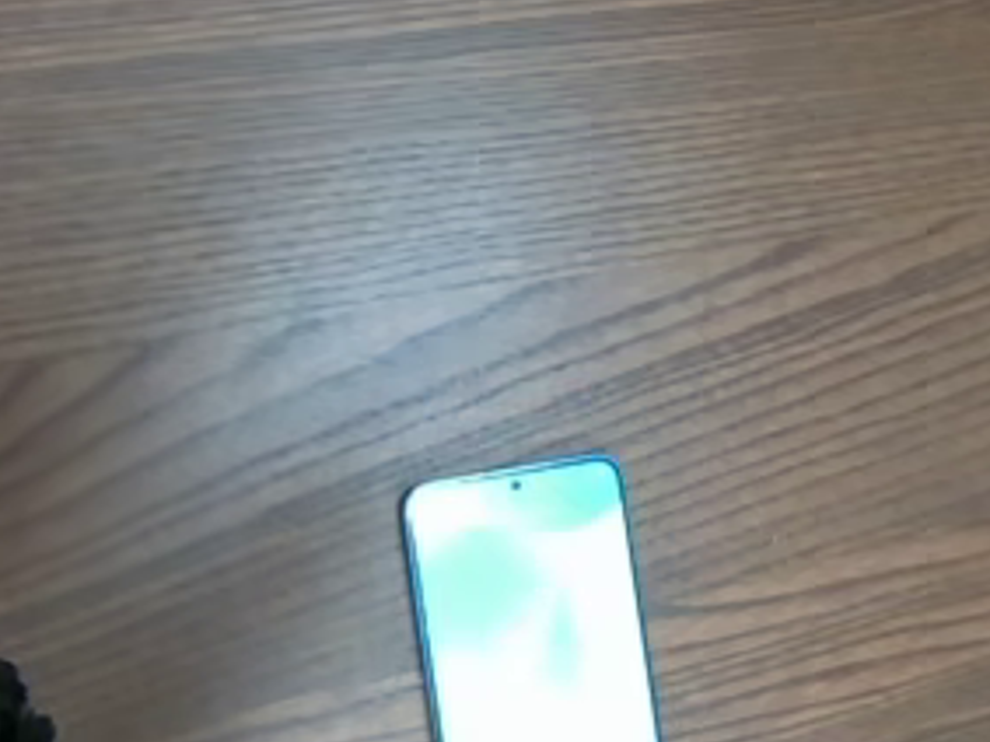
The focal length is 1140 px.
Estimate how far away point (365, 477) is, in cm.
37.4
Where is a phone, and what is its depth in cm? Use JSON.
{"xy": [515, 533], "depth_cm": 37.9}
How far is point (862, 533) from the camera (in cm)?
42.8
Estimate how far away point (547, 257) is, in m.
0.401
